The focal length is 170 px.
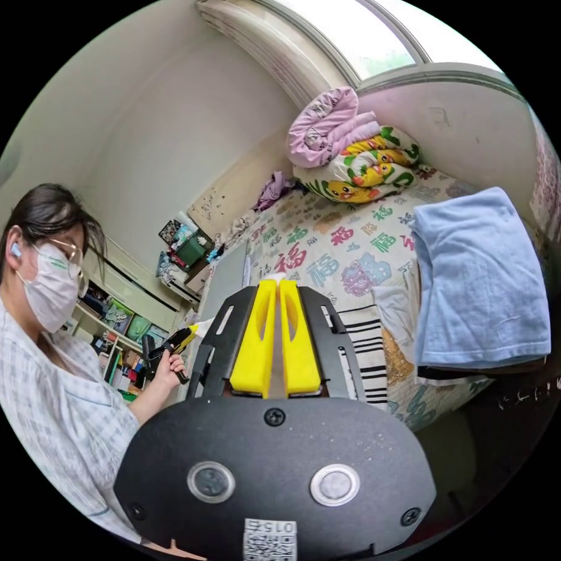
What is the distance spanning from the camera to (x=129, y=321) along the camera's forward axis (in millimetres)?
2480

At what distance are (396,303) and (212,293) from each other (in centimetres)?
161.7

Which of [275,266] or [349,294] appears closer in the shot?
[349,294]

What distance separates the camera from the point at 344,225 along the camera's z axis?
1.077 metres

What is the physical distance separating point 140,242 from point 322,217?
3.613 meters

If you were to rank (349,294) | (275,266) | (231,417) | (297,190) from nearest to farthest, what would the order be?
(231,417) < (349,294) < (275,266) < (297,190)

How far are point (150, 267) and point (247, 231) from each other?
8.753 ft

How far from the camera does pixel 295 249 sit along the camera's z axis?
1.252 meters

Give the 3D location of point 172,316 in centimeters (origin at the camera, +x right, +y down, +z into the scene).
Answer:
(-235.9, 78.0, 328.2)

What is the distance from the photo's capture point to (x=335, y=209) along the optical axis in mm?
1273

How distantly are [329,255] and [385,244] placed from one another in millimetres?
331

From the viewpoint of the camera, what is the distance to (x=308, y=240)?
1.225m

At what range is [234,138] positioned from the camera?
2104mm

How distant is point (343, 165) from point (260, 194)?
192.8cm

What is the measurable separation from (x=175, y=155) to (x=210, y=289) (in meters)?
2.366

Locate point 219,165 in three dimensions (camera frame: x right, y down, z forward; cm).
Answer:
(-97.6, -185.0, 233.3)

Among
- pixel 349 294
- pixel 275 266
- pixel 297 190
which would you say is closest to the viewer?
pixel 349 294

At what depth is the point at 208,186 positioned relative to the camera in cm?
250.5

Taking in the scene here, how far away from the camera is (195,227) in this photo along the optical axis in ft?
9.059

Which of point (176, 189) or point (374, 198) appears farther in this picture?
point (176, 189)

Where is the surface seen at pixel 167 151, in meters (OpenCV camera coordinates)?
(-1.866, -2.140, 2.012)

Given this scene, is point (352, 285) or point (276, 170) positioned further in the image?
point (276, 170)

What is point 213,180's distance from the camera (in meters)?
2.462
